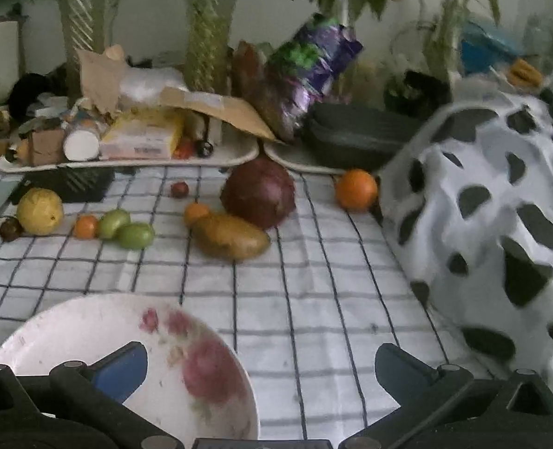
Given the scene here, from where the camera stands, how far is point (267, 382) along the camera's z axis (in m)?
0.236

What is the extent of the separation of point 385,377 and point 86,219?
0.329 meters

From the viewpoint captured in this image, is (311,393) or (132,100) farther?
(132,100)

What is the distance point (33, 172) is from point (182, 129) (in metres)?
0.237

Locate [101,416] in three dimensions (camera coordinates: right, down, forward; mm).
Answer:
(-37, 40, 59)

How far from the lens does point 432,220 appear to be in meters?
0.350

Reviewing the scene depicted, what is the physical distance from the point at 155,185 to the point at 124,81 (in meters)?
0.237

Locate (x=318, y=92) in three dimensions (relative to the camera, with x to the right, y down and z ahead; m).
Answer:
(0.063, -0.200, 0.500)

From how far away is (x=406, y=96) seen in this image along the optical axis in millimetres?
567

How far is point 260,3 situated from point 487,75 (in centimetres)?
64.2

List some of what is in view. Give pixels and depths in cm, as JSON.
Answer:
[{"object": "yellow round fruit", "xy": [39, 210], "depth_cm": 30.7}, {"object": "cow-print blanket", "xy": [523, 217], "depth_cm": 32.2}, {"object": "orange", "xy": [356, 189], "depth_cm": 40.6}, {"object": "brown oblong fruit", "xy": [231, 237], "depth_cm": 31.9}]

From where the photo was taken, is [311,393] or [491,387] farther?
[311,393]

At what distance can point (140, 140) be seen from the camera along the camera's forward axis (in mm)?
458

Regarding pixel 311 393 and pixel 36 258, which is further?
pixel 36 258

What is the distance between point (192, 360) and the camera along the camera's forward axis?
0.230 metres

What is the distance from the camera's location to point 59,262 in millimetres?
303

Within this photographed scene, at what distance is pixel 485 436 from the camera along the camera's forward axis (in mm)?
49

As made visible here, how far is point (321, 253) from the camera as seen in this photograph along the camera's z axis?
35.6cm
